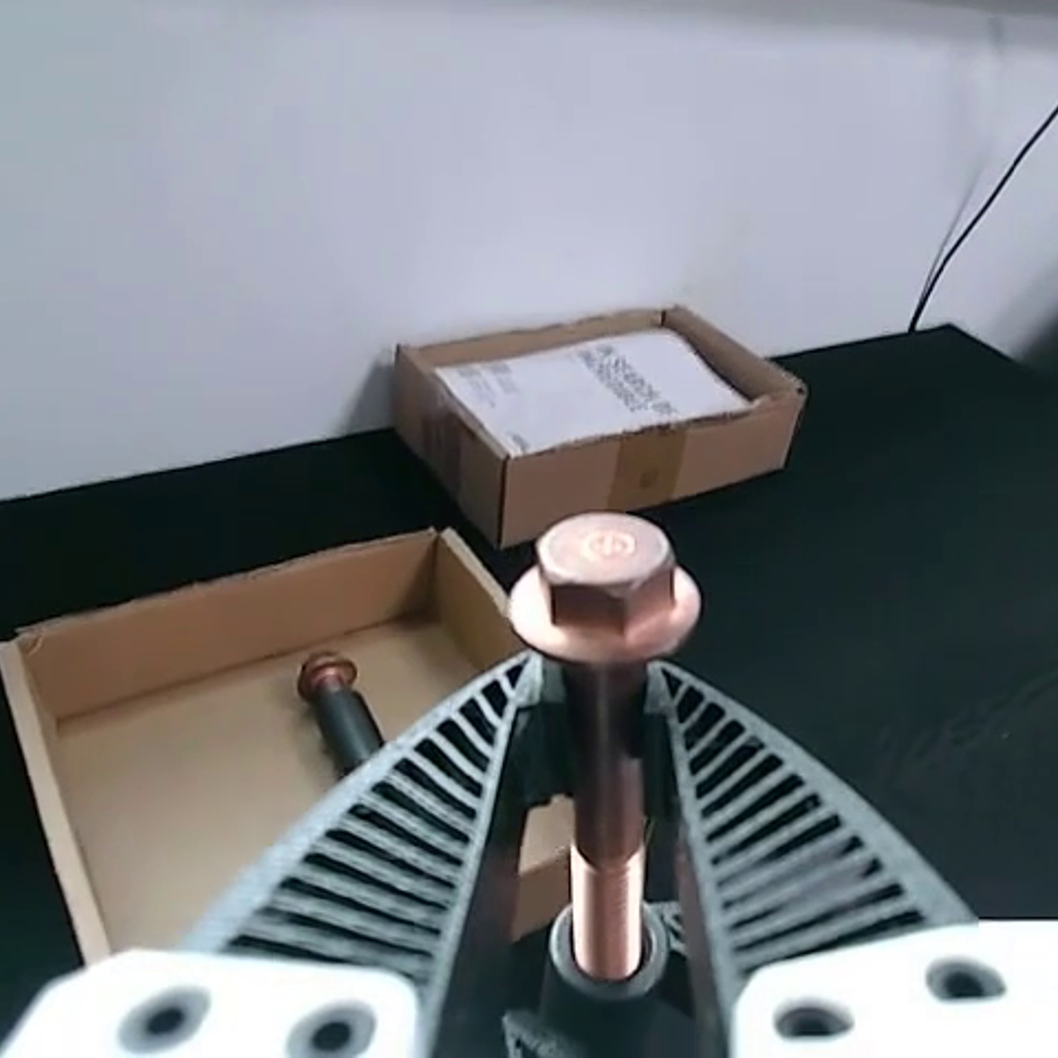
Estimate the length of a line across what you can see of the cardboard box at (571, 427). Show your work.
Physical size ≈ 18.9 cm
Edge pixels: (417, 451), (803, 392)
Size in pixels = √((803 - 417)² + (451 - 392)²) = 390 px
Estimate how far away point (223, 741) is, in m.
0.32
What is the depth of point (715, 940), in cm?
8.0
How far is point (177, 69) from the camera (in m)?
0.37
